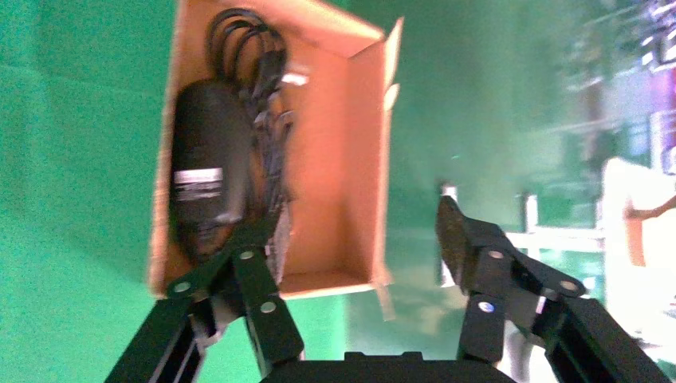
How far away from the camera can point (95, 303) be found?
229 mm

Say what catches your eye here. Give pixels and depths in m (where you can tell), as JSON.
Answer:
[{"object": "looped cable", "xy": [238, 40]}, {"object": "black brick", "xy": [202, 151], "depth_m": 0.250}, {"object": "shallow brown cardboard box", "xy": [343, 151], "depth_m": 0.369}]

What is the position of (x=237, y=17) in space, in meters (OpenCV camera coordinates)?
(-0.090, -0.155, 0.300)

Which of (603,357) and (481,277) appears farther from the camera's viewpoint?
(481,277)

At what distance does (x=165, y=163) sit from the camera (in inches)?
9.79

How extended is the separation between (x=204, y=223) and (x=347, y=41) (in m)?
0.225

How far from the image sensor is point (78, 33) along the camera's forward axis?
0.762ft

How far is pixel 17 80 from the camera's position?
8.35 inches

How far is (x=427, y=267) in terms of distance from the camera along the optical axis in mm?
446

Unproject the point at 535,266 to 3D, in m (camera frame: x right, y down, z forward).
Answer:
(0.060, 0.022, 0.106)

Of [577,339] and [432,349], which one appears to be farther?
[432,349]

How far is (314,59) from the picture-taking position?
13.82 inches

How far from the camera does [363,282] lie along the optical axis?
1.093 feet

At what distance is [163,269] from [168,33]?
18.0 cm

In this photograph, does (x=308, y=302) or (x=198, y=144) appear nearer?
(x=198, y=144)

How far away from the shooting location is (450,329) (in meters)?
0.464

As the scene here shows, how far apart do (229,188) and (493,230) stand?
193 mm

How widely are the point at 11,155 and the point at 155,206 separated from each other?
8.4 cm
